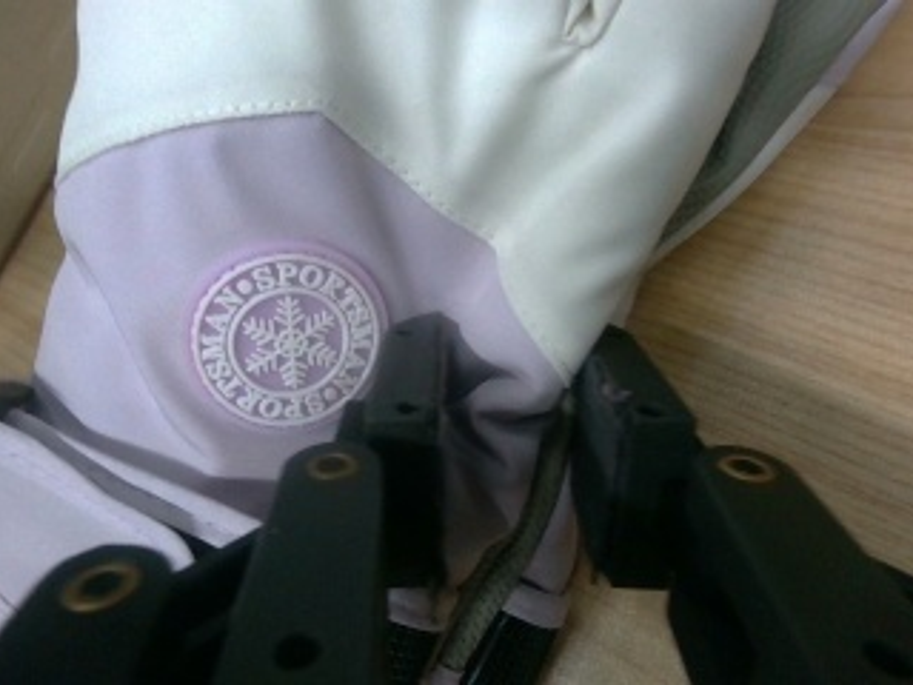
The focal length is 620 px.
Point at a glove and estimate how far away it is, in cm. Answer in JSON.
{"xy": [352, 166], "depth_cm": 8.8}
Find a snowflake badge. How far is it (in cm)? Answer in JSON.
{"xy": [289, 321], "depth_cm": 9.4}
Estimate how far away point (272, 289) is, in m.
0.092
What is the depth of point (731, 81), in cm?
8.3
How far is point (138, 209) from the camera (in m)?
0.089
